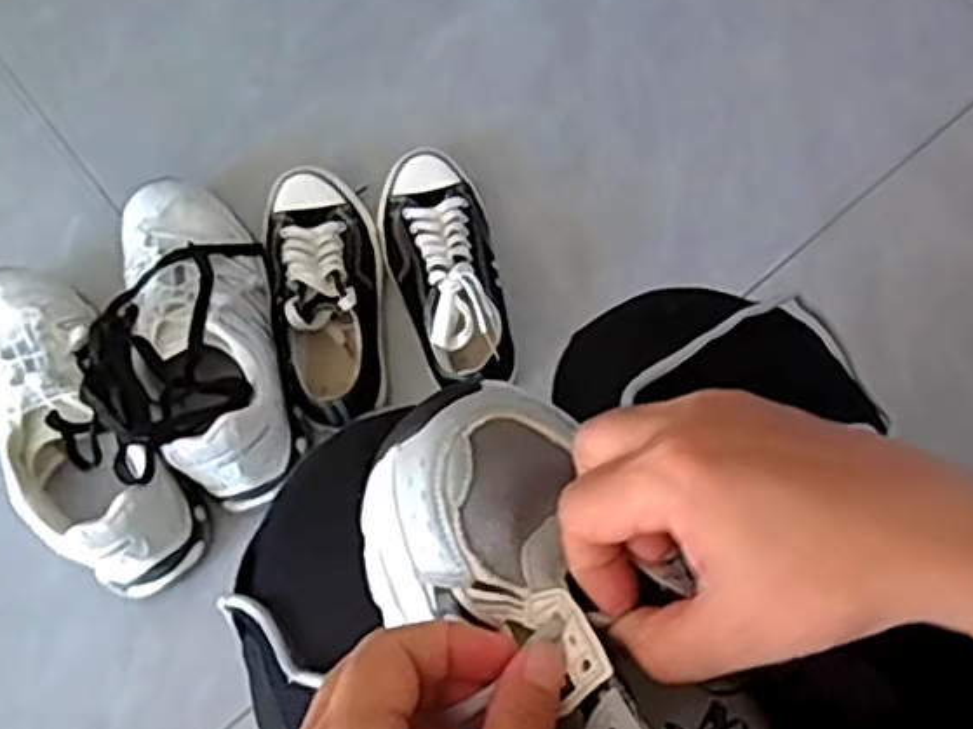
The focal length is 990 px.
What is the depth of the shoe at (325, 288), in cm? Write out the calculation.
Edges: (312, 167), (340, 428)
Real size parallel to the image plane ≈ 21.9 cm
Size in the image = sqrt((340 - 312)^2 + (428 - 167)^2) = 262 px
Distance from the camera = focal length * real size / size in the image = 990 * 21.9 / 262 = 82.8 cm
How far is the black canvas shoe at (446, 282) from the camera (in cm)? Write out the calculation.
Edges: (415, 150), (465, 382)
Real size parallel to the image plane ≈ 20.0 cm
Size in the image = sqrt((465 - 415)^2 + (382 - 150)^2) = 237 px
Distance from the camera = focal length * real size / size in the image = 990 * 20.0 / 237 = 83.5 cm
